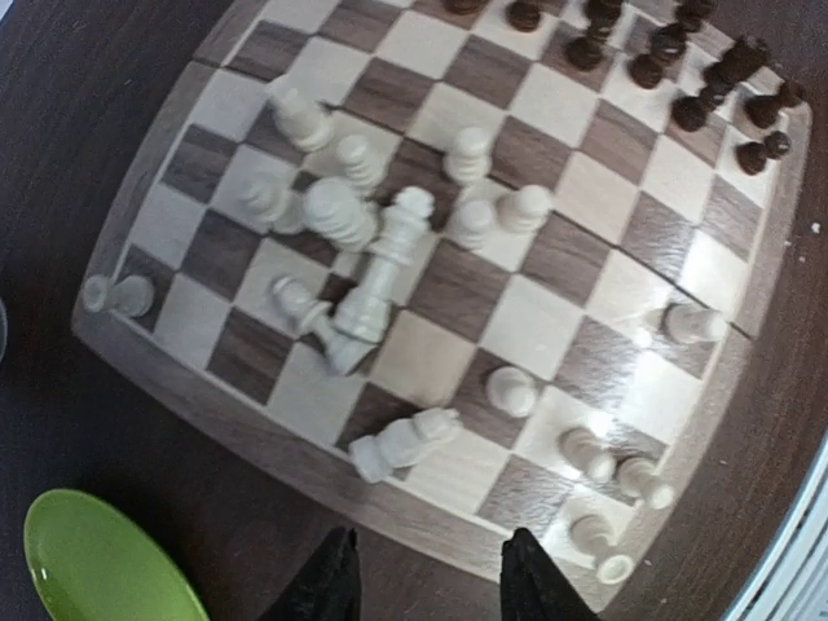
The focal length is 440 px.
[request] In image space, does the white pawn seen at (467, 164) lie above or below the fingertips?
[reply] above
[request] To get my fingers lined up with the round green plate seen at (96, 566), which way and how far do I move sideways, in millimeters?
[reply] 200 mm left
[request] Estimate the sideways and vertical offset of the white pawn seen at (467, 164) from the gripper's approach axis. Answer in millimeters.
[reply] 12 mm right, 77 mm up
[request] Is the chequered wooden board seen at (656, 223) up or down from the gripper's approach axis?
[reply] up
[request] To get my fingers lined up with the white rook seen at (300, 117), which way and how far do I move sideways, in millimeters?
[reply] 44 mm left
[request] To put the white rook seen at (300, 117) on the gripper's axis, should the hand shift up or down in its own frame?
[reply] up
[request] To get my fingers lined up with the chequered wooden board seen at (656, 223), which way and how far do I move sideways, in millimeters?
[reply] 91 mm right
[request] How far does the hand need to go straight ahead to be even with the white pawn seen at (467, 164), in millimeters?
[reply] 91 mm
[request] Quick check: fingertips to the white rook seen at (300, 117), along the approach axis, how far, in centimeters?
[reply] 8.4 cm
